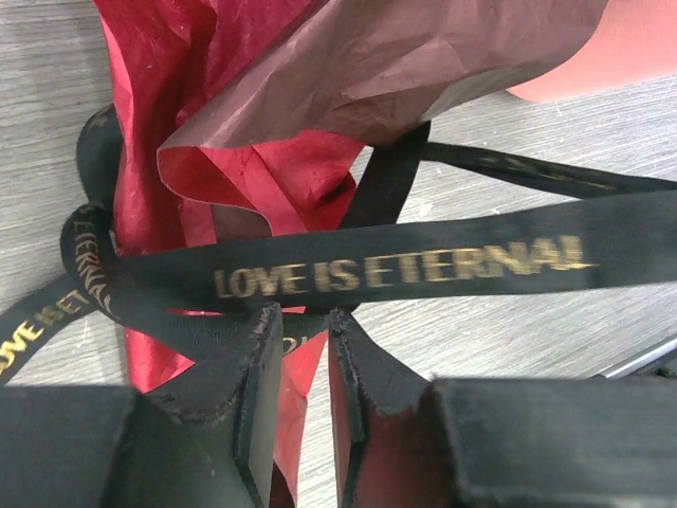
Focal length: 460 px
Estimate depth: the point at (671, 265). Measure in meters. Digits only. 0.126
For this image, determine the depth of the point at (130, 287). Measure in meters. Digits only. 0.158
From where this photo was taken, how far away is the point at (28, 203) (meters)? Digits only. 0.205
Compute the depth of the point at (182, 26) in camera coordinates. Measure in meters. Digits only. 0.184
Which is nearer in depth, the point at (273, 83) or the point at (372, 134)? point at (273, 83)
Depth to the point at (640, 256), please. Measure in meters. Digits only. 0.126
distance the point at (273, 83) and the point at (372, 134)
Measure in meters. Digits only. 0.074
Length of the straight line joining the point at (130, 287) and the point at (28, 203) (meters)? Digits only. 0.093
